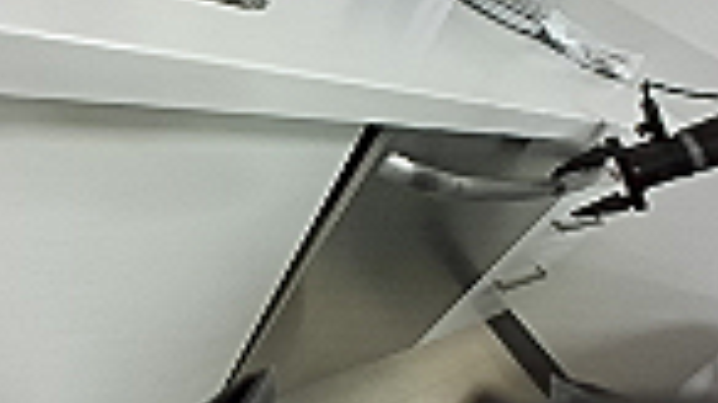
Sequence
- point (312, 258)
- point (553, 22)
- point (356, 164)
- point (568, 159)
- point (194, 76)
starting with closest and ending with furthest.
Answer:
1. point (194, 76)
2. point (356, 164)
3. point (312, 258)
4. point (568, 159)
5. point (553, 22)

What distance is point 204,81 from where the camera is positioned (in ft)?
0.954

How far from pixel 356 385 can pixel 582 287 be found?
2.441ft

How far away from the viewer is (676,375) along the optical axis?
1238mm

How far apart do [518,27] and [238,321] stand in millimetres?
910

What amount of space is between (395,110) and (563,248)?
1.076 metres

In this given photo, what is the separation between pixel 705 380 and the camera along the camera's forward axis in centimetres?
100.7

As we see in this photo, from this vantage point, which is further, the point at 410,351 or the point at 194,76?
the point at 410,351

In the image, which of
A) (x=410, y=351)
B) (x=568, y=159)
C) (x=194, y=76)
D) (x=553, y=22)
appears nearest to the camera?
(x=194, y=76)

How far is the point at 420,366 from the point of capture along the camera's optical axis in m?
1.392

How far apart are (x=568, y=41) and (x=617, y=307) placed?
765 mm

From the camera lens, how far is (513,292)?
60.86 inches

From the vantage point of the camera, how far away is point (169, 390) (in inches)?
26.81

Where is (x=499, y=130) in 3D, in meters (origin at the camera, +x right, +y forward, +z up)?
(0.168, 0.544, 0.086)

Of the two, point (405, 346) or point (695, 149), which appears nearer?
point (695, 149)

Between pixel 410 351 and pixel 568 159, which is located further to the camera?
pixel 410 351

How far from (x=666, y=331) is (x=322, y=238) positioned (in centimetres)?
115.3

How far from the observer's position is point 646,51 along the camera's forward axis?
1.242 meters

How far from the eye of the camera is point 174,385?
677mm

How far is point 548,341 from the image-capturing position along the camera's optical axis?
1473 millimetres

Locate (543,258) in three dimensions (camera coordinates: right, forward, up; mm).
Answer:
(517, 1281, -159)

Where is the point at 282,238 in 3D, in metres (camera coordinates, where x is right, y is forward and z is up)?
(-0.091, 0.528, -0.044)

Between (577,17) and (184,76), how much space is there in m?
1.404
